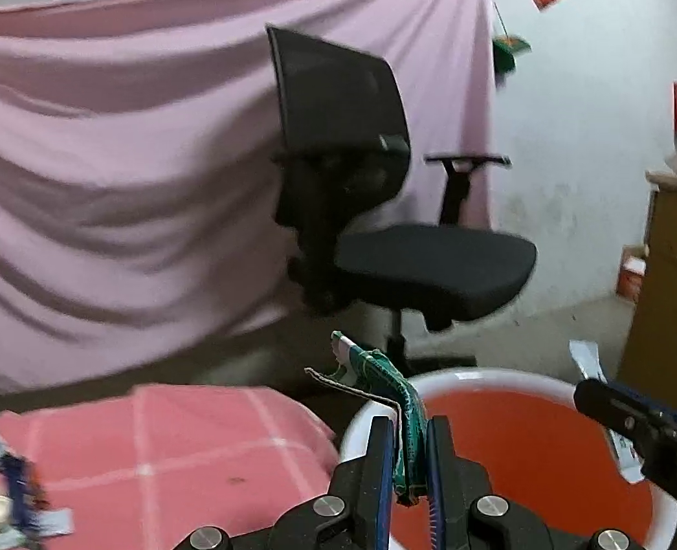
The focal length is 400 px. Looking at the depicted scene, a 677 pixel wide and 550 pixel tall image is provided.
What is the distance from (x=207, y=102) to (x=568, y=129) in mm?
1408

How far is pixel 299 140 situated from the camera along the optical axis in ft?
2.340

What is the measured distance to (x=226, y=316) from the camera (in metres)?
1.014

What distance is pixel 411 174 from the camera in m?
1.124

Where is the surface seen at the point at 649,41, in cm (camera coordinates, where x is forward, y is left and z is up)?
(152.8, -173.8, 152.2)

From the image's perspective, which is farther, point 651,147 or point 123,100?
point 651,147

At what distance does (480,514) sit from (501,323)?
5.390 ft

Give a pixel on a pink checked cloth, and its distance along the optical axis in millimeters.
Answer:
[157,474], 230 millimeters

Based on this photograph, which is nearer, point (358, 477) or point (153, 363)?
point (358, 477)

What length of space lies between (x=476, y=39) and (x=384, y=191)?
629 millimetres

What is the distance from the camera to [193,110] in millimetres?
872

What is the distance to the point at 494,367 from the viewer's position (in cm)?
125.7

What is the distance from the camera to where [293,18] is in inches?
35.07

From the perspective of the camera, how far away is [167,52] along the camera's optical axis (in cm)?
78.8

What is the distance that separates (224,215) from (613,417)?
3.111 feet

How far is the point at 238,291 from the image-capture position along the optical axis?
101.6cm

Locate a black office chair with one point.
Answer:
(403,228)

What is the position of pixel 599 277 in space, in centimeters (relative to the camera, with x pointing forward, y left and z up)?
(181.2, -139.5, 2.2)

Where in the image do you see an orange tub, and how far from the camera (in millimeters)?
(532, 448), 351 millimeters

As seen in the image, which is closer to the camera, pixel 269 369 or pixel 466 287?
pixel 466 287

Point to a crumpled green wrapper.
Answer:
[397,403]
